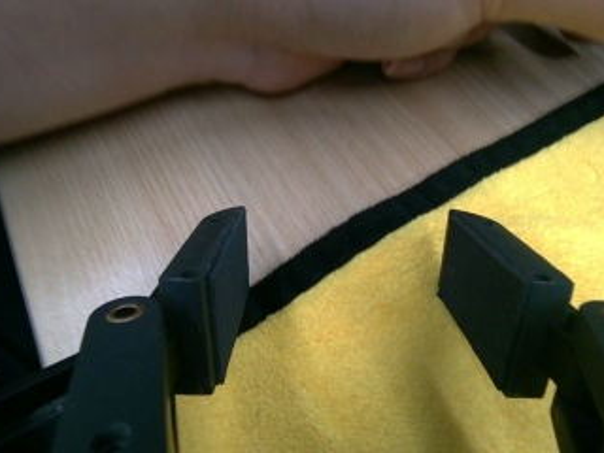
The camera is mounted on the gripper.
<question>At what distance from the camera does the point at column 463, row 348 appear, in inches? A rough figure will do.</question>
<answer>It's 4 inches away.</answer>
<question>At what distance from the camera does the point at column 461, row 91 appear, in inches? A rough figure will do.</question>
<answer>It's 6 inches away.</answer>
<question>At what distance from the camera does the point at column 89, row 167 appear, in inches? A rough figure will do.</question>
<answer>It's 6 inches away.</answer>
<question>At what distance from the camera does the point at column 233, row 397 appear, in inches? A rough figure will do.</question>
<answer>It's 4 inches away.</answer>
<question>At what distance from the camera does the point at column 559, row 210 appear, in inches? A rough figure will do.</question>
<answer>It's 5 inches away.</answer>
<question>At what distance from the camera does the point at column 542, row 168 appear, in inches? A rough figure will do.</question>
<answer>It's 6 inches away.</answer>
